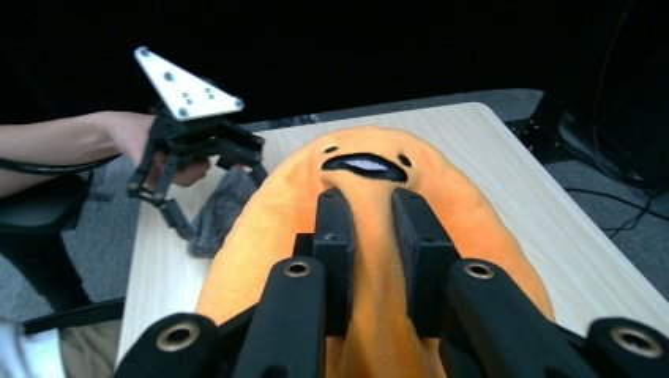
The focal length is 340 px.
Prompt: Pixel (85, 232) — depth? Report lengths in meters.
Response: 1.21

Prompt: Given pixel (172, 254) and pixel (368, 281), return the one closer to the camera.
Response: pixel (368, 281)

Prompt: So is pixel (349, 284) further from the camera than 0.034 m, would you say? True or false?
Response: True

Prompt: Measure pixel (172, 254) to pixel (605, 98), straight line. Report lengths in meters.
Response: 1.66

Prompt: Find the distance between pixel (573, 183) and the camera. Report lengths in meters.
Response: 1.48

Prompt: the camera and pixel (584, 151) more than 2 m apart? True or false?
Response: False

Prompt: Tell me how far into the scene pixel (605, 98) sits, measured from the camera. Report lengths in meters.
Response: 1.37

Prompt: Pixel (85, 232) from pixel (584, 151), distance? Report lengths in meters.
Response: 2.05

